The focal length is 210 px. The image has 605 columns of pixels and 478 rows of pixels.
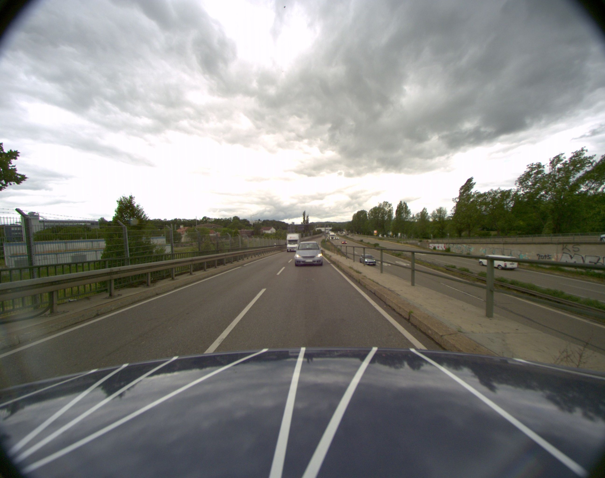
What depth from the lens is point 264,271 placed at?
39.8ft

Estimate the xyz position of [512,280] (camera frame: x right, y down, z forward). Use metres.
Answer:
(20.16, 3.80, 20.53)

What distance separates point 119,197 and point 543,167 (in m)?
68.4

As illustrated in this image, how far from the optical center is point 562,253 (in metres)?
28.6

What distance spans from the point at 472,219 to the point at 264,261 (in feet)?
209

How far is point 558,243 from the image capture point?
29.0m

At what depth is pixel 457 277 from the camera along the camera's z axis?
26.9 metres

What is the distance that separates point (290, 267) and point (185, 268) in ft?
19.3

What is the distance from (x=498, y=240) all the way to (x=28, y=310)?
208 feet

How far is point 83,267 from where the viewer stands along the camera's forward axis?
222 inches

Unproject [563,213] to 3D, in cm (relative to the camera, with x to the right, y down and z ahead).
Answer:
(5118, -542, 4192)

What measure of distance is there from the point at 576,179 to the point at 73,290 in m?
63.3

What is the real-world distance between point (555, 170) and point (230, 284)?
221 ft

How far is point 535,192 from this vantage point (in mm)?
41238

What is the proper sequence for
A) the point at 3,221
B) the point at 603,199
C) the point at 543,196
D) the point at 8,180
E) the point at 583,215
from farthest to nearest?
the point at 543,196
the point at 583,215
the point at 603,199
the point at 8,180
the point at 3,221

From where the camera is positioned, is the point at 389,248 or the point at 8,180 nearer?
the point at 8,180

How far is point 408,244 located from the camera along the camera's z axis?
73.9m

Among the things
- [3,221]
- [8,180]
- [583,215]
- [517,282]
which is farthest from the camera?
[583,215]

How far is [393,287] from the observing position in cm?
641

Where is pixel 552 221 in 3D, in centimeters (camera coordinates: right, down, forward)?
(5326, -422, 4541)

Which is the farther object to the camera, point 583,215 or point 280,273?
point 583,215

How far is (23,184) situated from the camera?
6.00 meters

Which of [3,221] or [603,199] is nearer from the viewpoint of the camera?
[3,221]
